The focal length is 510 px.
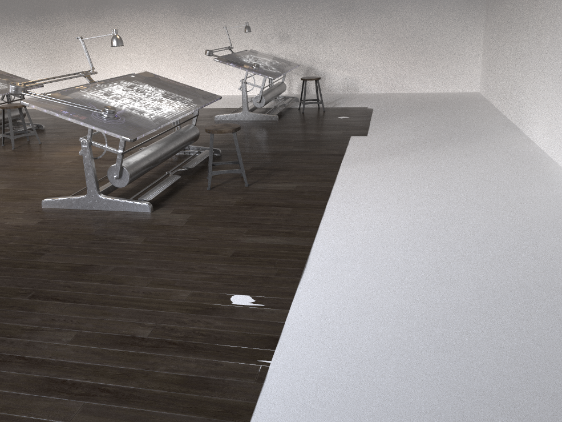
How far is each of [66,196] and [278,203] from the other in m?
1.91

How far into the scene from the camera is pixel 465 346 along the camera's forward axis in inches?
89.1

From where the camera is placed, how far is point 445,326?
2.41 m

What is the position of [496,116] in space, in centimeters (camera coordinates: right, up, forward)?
(297, 130, 692)

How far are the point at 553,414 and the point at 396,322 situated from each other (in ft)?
2.46

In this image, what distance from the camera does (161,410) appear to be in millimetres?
1976

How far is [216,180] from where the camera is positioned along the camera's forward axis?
4715 millimetres

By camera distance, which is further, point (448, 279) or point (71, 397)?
point (448, 279)

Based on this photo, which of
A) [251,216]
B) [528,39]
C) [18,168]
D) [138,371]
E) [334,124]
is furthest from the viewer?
[334,124]

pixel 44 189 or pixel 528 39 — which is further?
pixel 528 39

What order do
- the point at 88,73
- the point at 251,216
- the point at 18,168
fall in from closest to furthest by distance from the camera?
the point at 251,216 → the point at 88,73 → the point at 18,168

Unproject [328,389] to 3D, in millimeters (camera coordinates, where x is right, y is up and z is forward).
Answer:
(190, -706, 2052)

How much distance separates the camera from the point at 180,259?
10.4 feet

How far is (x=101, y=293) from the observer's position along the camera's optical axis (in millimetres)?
2819

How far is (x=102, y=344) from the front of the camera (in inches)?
94.1

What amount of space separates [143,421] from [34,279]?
1.49 metres

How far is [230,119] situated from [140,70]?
12.6 feet

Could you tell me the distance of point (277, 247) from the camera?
329cm

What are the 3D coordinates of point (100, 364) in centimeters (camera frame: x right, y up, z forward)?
(-79, -67, 225)

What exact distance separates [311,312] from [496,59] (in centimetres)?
659

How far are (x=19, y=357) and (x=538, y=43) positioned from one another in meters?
5.62

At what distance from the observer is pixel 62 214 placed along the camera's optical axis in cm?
403

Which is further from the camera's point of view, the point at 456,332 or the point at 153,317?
the point at 153,317
